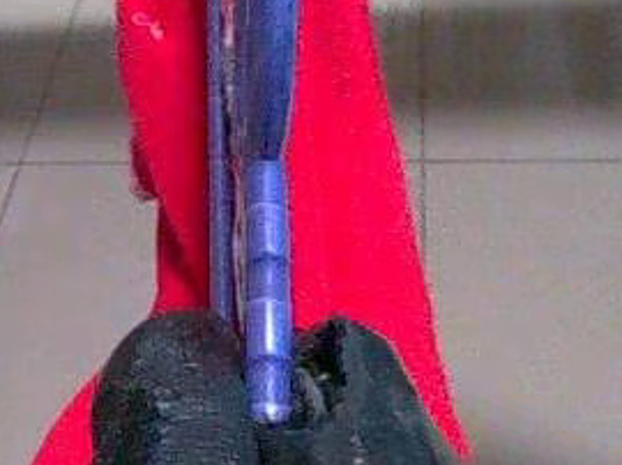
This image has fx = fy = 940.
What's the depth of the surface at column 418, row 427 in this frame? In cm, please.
7.2 cm
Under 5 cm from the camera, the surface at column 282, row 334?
no
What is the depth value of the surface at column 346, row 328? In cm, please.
8.1 cm
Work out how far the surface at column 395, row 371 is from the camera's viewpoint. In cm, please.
7.7 cm
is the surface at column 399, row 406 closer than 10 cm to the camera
yes
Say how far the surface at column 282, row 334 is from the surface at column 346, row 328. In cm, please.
0.6 cm
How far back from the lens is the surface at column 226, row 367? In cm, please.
7.6 cm
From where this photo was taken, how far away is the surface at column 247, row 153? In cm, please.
9.1 cm
